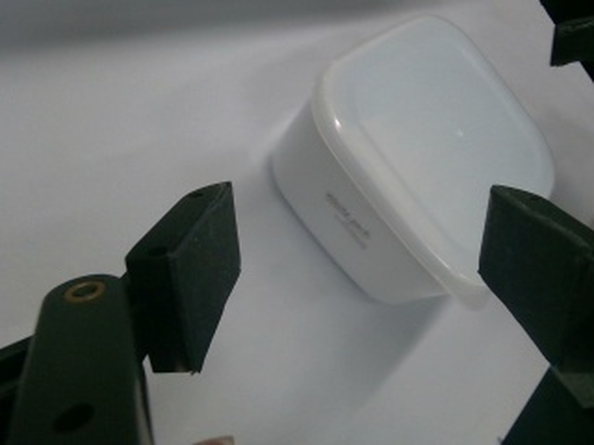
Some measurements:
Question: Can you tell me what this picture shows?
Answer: It shows a white lidded container on a pale surface, with the dark jaws of a gripper on either side of the view.

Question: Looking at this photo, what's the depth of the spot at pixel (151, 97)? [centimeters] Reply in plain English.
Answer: Looks like 19.1 centimetres.

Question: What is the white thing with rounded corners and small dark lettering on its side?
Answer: It is a white lidded container, like one for storing food.

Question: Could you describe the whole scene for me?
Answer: A white plastic container with a lid rests on a plain, pale surface, with soft shadows around it. Dark gripper fingers reach in from the left and right edges of the view. The lighting is fairly dim and there is little else around.

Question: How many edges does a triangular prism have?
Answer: A triangular prism has nine edges.

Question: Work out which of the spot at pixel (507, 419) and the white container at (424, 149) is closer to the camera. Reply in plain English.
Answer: The white container at (424, 149) is in front.

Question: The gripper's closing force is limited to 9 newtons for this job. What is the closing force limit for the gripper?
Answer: 9 newtons

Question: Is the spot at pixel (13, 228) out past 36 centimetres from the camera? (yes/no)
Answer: No

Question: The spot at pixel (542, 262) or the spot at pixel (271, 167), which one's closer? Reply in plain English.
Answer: The spot at pixel (542, 262), it seems.

